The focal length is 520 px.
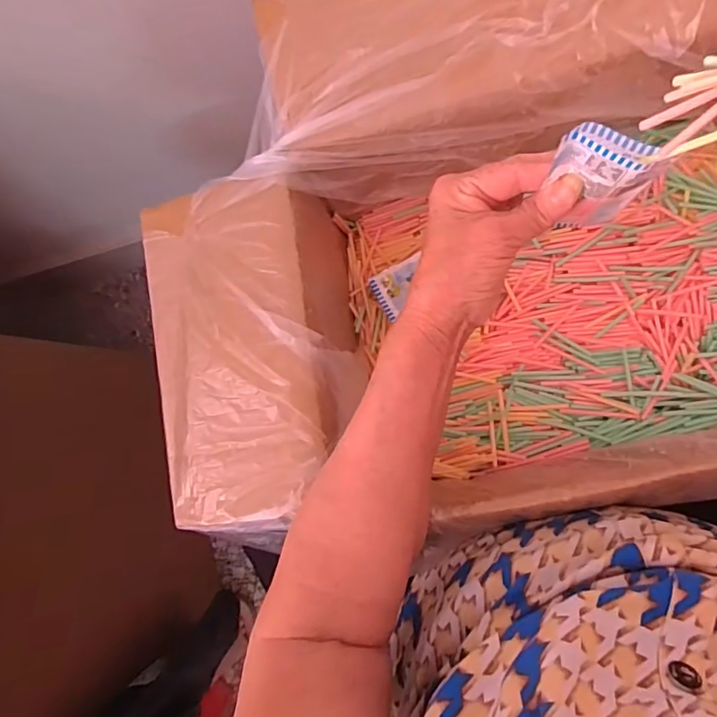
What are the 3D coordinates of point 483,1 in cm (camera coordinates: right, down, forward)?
(8.5, -23.9, 33.3)

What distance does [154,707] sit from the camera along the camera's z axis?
68.3 cm

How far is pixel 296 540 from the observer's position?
31.8 cm

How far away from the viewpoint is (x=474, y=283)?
29.8 centimetres

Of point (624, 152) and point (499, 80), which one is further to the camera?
point (499, 80)

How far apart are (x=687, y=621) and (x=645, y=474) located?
0.300 feet

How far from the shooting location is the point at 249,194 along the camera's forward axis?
37.1cm

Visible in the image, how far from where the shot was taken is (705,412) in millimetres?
403

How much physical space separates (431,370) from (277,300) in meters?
0.123

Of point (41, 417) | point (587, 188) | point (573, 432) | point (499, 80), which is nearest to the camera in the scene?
point (587, 188)

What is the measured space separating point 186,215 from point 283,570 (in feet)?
0.831

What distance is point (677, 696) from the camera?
0.232 m

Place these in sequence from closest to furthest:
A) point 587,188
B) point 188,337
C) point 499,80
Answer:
point 587,188 → point 499,80 → point 188,337

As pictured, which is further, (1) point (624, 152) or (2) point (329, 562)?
(2) point (329, 562)

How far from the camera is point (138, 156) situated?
93.3 centimetres

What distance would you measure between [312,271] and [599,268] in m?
0.247

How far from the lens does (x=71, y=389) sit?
0.776 meters

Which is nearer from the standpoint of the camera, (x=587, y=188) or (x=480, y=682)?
(x=480, y=682)

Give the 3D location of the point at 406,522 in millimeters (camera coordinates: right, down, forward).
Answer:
(31, 95, 308)

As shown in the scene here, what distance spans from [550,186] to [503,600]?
243 mm

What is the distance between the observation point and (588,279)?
0.439 m

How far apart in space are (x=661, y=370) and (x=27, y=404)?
0.703 m

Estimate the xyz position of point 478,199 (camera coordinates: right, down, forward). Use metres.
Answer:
(0.073, -0.095, 0.300)
